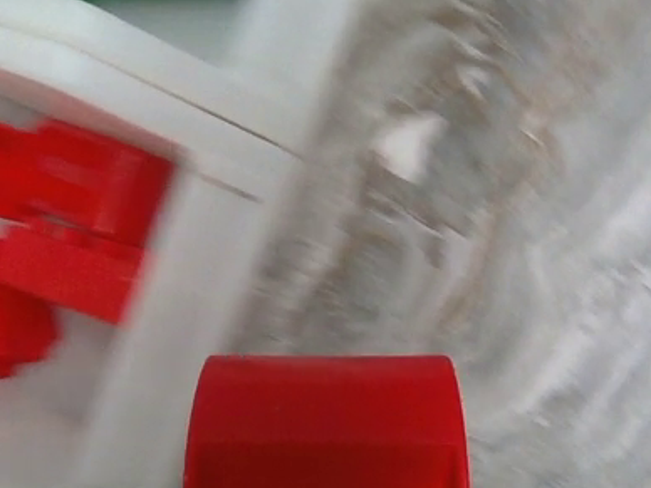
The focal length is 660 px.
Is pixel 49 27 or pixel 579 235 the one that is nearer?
pixel 49 27

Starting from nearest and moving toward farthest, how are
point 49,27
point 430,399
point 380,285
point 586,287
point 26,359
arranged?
1. point 430,399
2. point 49,27
3. point 586,287
4. point 380,285
5. point 26,359

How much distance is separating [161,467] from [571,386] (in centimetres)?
11.5

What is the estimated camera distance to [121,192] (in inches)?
8.74

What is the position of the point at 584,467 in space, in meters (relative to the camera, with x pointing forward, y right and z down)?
(0.170, 0.068, 0.059)

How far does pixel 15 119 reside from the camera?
0.260 m

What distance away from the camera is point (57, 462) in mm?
193

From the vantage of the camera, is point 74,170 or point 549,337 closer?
point 549,337

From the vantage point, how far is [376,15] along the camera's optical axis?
21.7 cm

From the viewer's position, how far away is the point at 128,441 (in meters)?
0.177

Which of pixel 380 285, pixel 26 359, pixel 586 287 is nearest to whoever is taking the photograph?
pixel 586 287

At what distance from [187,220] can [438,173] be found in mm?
76

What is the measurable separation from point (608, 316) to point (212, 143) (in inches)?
4.50

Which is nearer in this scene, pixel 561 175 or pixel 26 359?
pixel 561 175

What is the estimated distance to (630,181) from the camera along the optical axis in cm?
18.0

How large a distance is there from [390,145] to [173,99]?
0.071 meters

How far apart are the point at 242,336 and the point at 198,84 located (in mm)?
83

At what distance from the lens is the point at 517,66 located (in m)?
0.197

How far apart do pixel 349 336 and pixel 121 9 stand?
0.151 m

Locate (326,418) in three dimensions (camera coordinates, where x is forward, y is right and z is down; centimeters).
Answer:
(6.8, 0.0, 1.8)

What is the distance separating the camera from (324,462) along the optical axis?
6.6cm

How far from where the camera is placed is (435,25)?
0.209 metres

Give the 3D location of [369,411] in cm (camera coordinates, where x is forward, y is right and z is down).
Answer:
(6.9, 0.5, 1.8)
